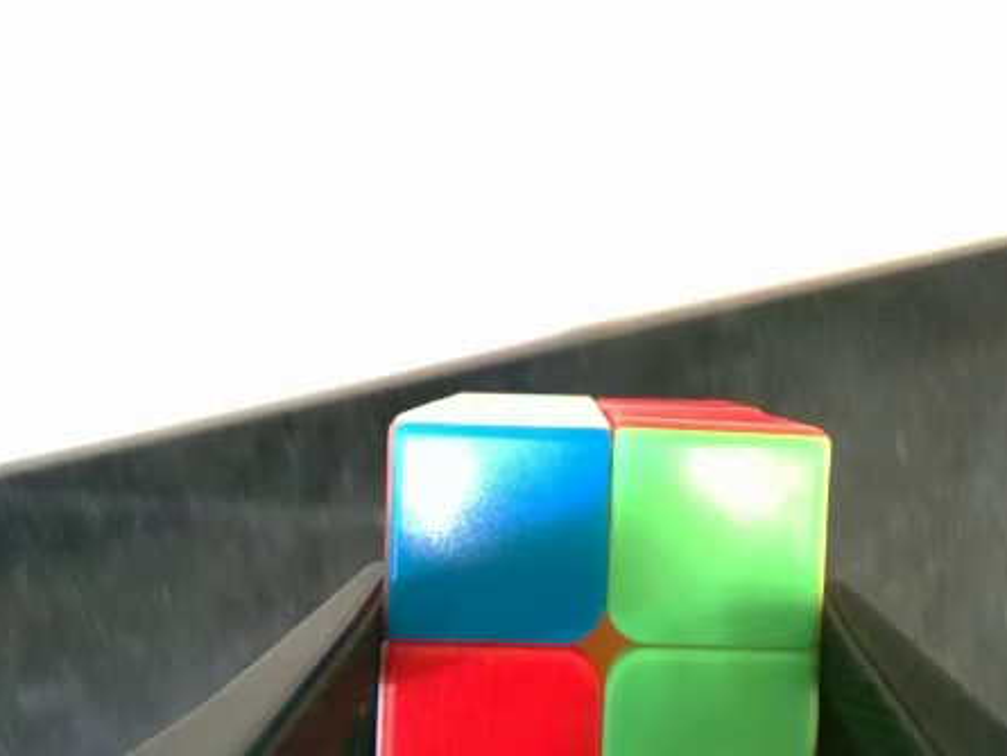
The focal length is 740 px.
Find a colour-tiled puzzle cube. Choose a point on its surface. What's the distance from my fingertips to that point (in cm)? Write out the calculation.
Where the fingertips would meet: pixel (604, 583), depth ≈ 9.9 cm
Colour-tiled puzzle cube: pixel (609, 521), depth ≈ 8.7 cm
Ahead = object depth − fingertip depth = 8.7 − 9.9 = -1.2 cm
Right of the fingertips ≈ 0.1 cm
Down from the fingertips ≈ -1.1 cm
Distance = √(ahead² + right² + down²) = √((-1.2)² + 0.1² + (-1.1)²) = 1.6 cm
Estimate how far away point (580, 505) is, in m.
0.09
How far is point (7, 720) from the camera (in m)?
0.24
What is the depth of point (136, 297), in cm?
19.0
